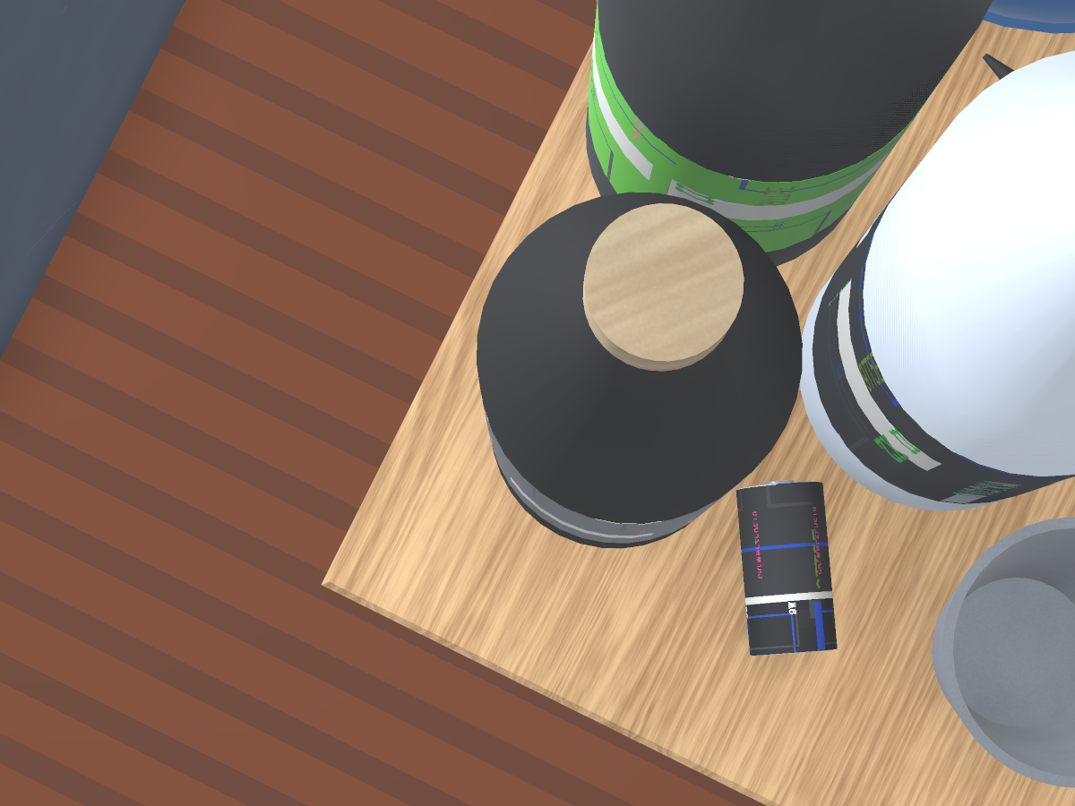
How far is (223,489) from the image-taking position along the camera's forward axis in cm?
145.4

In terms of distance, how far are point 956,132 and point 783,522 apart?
0.732 ft

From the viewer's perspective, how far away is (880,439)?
68.5 cm

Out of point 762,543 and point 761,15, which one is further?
point 762,543

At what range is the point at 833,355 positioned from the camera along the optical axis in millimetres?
694

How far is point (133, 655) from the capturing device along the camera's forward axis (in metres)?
1.445

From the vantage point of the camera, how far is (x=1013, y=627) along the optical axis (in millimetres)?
771

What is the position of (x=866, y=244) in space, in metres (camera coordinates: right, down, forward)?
(0.082, -0.040, 0.642)

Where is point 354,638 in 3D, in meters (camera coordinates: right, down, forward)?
(-0.103, 0.133, 1.446)

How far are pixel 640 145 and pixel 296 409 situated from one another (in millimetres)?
820

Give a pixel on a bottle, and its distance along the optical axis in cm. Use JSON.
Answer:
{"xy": [635, 366], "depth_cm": 49.7}

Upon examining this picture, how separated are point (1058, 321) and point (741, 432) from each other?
0.281ft

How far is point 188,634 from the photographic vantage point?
144.6 cm

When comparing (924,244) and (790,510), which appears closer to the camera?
(924,244)

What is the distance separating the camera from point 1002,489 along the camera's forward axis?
2.208ft

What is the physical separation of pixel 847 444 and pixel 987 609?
77 millimetres

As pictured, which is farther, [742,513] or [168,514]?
[168,514]

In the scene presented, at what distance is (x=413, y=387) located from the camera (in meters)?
1.460
